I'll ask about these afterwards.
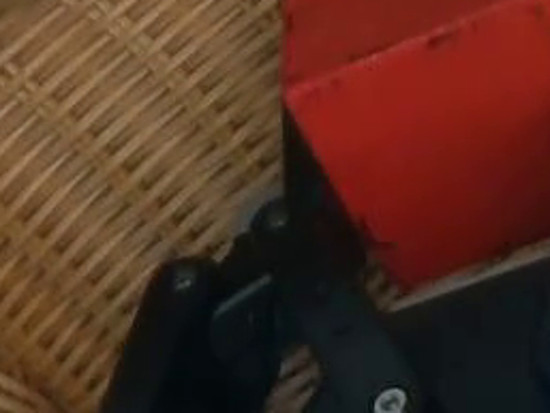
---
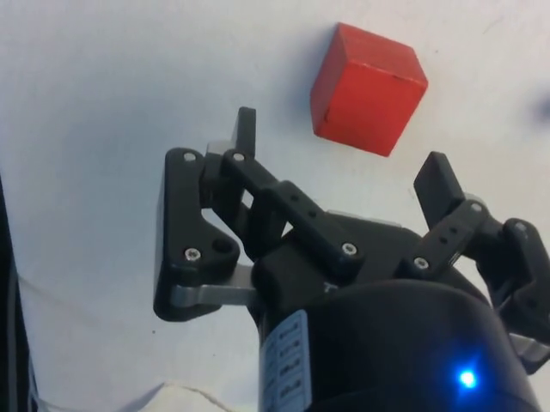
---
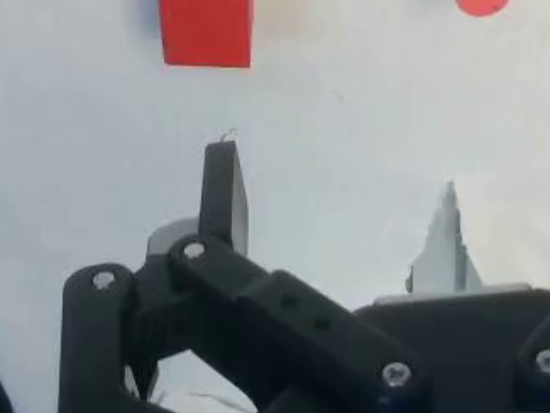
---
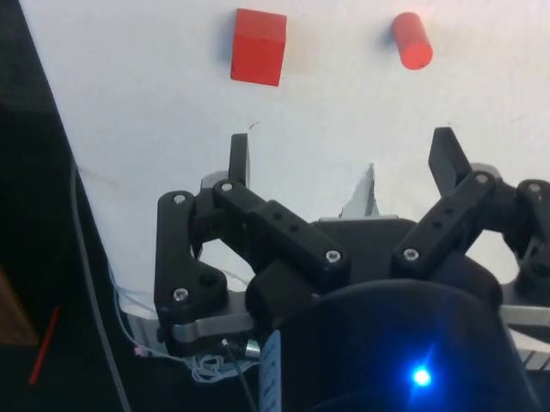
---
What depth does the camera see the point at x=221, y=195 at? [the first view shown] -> 303mm
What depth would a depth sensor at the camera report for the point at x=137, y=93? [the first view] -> 294mm
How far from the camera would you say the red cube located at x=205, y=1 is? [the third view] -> 554mm
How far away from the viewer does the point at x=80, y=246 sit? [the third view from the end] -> 439mm
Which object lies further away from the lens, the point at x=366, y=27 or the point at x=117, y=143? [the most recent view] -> The point at x=117, y=143
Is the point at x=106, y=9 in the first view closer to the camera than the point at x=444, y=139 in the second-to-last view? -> Yes
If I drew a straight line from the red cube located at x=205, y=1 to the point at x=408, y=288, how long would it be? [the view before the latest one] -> 309mm
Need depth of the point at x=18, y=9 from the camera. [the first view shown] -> 285mm
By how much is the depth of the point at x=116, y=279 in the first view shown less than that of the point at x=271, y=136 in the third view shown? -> 373mm
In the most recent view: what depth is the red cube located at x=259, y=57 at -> 498mm
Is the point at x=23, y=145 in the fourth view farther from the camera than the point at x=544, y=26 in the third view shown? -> Yes
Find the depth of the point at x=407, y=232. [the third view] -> 734mm
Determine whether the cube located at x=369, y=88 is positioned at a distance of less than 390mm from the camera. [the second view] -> Yes
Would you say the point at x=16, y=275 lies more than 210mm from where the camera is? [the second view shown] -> Yes
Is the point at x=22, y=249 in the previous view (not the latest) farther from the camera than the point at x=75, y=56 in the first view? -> Yes
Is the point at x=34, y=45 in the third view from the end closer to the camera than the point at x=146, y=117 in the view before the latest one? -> Yes
